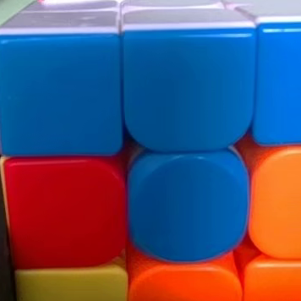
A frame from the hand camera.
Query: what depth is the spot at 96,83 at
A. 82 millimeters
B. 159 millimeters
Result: A. 82 millimeters
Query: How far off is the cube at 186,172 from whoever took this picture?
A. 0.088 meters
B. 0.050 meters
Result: A. 0.088 meters
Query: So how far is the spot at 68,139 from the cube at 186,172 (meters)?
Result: 0.020 meters.
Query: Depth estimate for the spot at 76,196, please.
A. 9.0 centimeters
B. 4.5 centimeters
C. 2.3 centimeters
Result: A. 9.0 centimeters
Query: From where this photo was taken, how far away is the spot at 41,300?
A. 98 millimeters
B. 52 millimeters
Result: A. 98 millimeters
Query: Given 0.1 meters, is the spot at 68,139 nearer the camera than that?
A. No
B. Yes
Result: B. Yes
